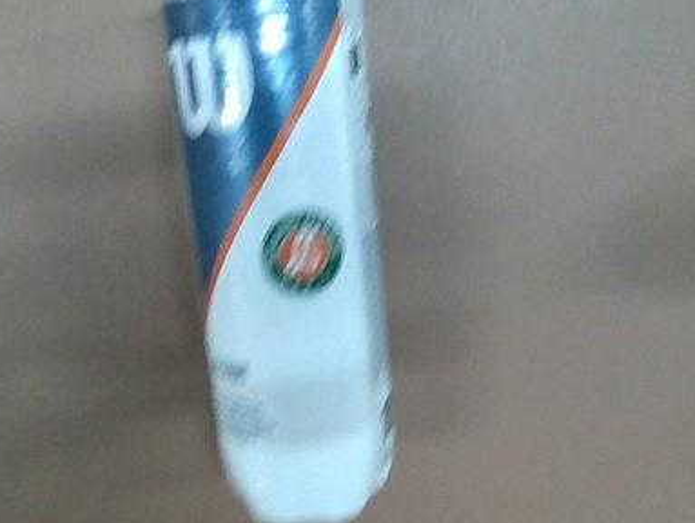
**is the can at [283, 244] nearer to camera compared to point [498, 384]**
Yes

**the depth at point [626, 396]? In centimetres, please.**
34.7 cm

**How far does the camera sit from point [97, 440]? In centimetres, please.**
33.9 cm

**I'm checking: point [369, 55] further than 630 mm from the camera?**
No

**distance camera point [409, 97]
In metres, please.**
0.305 m

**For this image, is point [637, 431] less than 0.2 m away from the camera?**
No

